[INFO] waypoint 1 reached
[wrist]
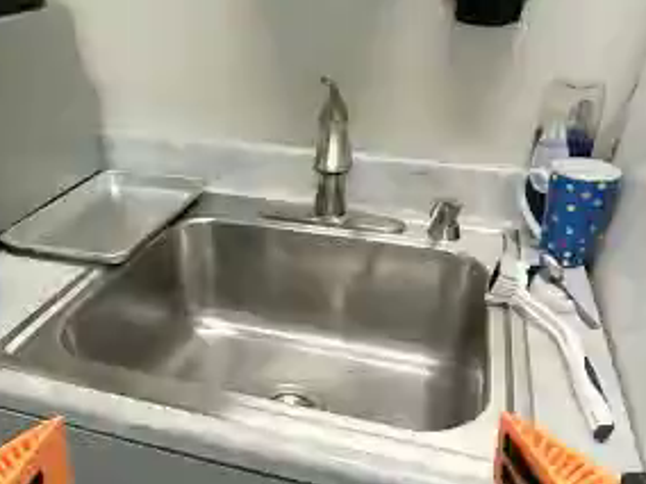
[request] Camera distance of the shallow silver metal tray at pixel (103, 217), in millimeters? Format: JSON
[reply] {"result_mm": 966}
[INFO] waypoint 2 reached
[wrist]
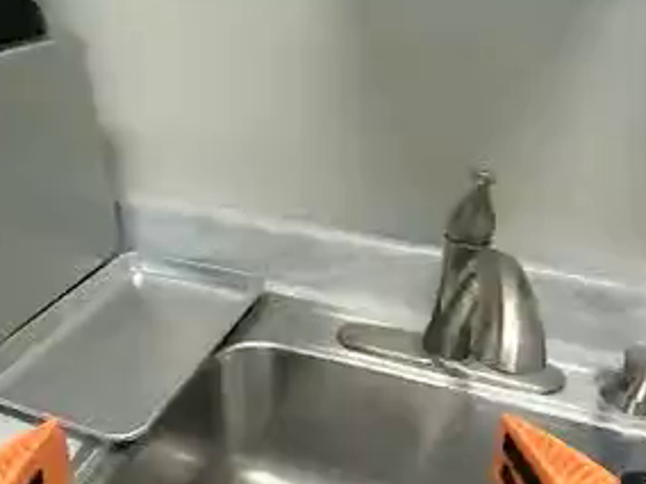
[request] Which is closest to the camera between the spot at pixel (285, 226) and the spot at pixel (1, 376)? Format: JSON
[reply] {"result": "spot at pixel (1, 376)"}
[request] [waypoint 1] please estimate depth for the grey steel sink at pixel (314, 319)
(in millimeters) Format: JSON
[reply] {"result_mm": 999}
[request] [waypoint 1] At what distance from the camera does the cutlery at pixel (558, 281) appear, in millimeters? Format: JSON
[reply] {"result_mm": 819}
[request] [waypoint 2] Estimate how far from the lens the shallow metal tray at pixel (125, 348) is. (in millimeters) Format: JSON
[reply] {"result_mm": 640}
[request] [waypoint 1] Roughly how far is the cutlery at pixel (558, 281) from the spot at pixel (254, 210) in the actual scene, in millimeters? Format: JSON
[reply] {"result_mm": 525}
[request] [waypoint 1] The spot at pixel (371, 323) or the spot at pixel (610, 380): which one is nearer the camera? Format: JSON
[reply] {"result": "spot at pixel (610, 380)"}
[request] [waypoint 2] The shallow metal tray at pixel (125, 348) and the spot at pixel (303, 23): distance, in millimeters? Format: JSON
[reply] {"result_mm": 438}
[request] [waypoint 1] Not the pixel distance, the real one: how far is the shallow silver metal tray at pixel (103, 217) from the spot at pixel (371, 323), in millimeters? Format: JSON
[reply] {"result_mm": 521}
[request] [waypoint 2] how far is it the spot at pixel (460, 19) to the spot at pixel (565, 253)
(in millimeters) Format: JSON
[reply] {"result_mm": 296}
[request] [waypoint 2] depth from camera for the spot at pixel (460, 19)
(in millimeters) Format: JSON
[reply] {"result_mm": 614}
